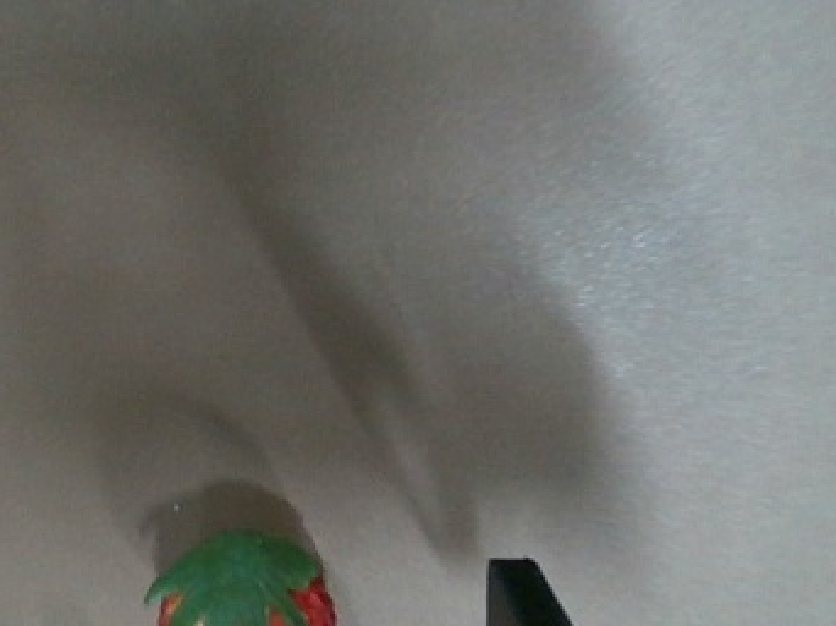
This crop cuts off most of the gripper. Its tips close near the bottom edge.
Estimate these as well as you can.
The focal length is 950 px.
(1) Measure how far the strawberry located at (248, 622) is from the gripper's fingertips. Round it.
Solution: 2 centimetres
